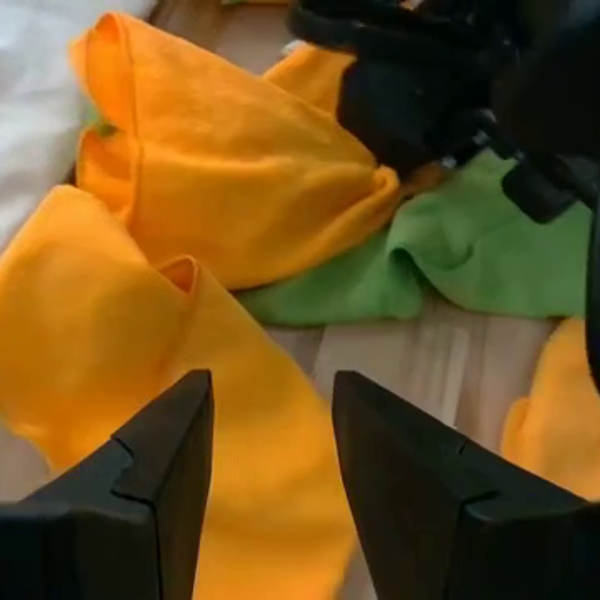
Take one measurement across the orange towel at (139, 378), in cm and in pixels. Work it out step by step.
Actual span ≈ 23.7 cm
Edge pixels: (4, 254), (344, 566)
Span in pixels = sqrt((344 - 4)^2 + (566 - 254)^2) = 461 px
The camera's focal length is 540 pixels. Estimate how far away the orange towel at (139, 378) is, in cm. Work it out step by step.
Depth = focal length * actual span / span in pixels = 540 * 23.7 / 461 = 27.8 cm
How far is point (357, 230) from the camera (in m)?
0.322
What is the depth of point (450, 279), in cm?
32.8
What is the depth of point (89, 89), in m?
0.300
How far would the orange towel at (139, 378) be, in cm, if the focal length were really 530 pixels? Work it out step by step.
Depth = focal length * actual span / span in pixels = 530 * 23.7 / 461 = 27.2 cm
